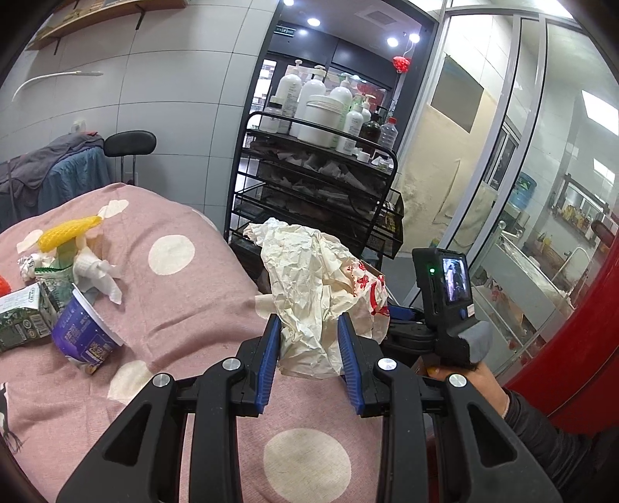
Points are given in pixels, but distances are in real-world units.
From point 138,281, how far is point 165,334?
103 mm

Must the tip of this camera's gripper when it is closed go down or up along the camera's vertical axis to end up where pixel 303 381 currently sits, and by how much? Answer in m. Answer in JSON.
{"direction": "down", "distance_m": 0.072}

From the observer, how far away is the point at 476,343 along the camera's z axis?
0.508ft

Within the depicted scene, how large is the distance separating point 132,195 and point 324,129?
0.489 metres

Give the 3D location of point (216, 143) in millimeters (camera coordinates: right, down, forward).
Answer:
(-500, -622, 1090)

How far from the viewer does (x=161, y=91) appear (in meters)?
0.804

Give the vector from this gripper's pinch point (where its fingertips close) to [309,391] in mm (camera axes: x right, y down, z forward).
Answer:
(-1, 78, 52)

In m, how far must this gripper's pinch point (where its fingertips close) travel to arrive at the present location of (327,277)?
0.027

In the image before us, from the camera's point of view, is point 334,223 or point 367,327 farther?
point 334,223

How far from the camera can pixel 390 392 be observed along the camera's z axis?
0.211 ft

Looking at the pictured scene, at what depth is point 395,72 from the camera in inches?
133.16

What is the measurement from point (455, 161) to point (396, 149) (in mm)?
598

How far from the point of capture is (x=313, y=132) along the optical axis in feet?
2.060

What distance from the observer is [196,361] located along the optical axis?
0.177m

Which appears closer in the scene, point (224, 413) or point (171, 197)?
point (224, 413)

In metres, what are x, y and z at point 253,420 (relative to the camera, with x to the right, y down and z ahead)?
(-0.042, 0.119, 0.144)

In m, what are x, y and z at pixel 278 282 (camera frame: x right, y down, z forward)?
(-0.017, 0.012, 0.122)

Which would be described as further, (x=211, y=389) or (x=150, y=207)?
(x=150, y=207)

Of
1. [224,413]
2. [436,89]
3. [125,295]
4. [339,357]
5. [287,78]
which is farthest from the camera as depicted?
[436,89]

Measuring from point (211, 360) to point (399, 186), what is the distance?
1684mm

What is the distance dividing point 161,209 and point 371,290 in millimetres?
363

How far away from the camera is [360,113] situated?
61.3 centimetres

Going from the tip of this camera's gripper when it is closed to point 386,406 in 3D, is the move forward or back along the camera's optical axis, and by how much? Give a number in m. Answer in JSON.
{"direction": "back", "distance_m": 0.069}

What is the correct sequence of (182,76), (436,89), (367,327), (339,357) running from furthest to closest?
(436,89), (182,76), (367,327), (339,357)

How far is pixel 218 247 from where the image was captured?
326mm

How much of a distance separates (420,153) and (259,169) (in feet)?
4.167

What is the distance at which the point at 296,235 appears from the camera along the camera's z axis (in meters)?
0.146
